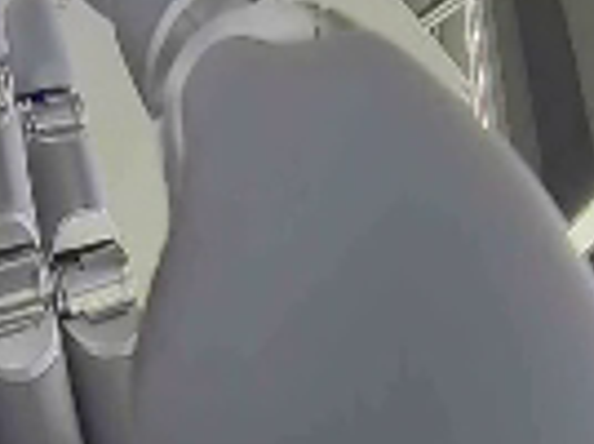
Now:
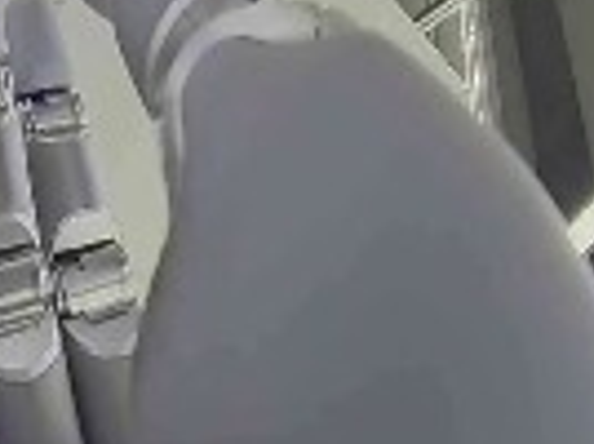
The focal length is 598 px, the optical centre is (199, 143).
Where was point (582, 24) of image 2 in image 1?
[587, 19]
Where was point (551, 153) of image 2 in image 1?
[555, 148]
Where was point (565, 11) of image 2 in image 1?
[569, 6]
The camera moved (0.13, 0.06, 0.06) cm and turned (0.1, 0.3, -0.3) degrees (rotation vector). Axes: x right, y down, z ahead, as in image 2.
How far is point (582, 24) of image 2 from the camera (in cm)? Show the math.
In image 1: (587, 19)
Lens distortion: too large to triangulate
Depth ≈ 212.7 cm
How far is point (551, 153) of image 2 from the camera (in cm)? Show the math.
In image 1: (555, 148)
Lens distortion: too large to triangulate
Depth ≈ 209.5 cm
